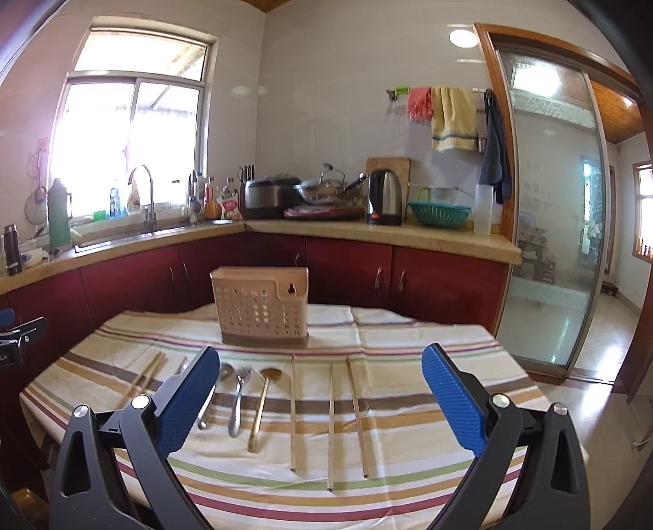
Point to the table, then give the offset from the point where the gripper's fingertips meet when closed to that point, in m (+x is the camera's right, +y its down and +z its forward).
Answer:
[408,334], offset (0.202, 0.087, 0.403)

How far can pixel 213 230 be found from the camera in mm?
1005

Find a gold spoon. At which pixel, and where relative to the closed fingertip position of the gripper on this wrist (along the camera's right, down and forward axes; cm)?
(263, 403), offset (-8.4, 14.9, 20.6)

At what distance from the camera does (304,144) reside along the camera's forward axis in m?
1.534

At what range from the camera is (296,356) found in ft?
1.505

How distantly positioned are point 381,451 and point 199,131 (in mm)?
1995

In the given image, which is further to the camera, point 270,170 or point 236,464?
point 270,170

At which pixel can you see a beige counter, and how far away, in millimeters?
[367, 230], 819 millimeters

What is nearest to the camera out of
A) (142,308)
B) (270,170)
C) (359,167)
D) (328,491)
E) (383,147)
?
(328,491)

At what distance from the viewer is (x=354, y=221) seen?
113.9 cm

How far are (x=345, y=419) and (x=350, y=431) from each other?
0.91 inches

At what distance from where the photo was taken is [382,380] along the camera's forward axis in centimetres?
38.6

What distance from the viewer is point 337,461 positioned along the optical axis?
0.239 metres

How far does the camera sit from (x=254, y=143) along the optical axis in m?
1.764

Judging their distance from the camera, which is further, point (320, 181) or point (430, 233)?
point (320, 181)

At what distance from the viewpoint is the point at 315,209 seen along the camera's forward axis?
109.6 cm

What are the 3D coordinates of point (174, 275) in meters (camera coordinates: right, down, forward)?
(-0.576, -0.016, 0.886)

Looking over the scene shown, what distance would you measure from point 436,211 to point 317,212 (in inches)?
20.00

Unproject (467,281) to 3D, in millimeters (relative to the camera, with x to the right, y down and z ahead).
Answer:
(461, 8, 675)

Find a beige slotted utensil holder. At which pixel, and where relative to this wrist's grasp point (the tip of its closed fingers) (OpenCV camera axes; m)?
(261, 306), offset (-0.108, 0.014, 0.329)

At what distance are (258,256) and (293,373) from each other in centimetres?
84.7

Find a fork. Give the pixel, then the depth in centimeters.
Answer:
(239, 398), 33.9 centimeters

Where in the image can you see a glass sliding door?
[550,244]
